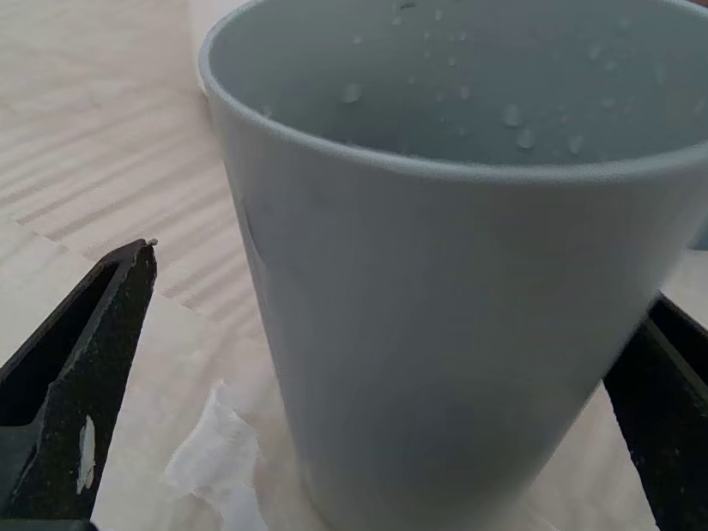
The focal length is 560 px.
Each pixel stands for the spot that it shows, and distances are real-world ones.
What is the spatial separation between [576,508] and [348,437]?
91mm

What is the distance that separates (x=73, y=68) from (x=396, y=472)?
0.42m

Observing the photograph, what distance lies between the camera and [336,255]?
74mm

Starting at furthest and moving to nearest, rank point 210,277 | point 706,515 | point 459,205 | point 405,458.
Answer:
point 210,277 > point 405,458 > point 706,515 > point 459,205

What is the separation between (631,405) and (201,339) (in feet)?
0.47

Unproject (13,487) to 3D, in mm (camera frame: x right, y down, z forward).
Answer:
(-43, 28, 67)

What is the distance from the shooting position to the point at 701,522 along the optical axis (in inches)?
3.40

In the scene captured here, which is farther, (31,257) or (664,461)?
(31,257)

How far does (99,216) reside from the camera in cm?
26.1

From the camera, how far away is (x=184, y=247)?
0.24 metres

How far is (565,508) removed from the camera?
0.528ft

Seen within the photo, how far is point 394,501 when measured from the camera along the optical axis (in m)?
0.12

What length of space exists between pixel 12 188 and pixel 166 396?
17.4 cm

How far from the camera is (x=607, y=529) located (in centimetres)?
15.6

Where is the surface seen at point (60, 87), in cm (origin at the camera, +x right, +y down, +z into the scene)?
(-20.8, -12.7, 38.3)

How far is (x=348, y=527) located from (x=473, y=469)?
4.9 cm

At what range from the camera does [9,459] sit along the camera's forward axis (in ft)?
0.23

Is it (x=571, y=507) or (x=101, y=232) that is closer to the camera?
(x=571, y=507)

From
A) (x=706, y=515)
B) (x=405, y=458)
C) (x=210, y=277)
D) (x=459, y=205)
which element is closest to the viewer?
(x=459, y=205)

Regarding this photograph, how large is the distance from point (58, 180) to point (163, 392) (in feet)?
0.54

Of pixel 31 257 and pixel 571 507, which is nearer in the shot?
pixel 571 507

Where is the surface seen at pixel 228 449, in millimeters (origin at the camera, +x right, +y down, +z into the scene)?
(-39, 57, 168)

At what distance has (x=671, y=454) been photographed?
0.10 metres
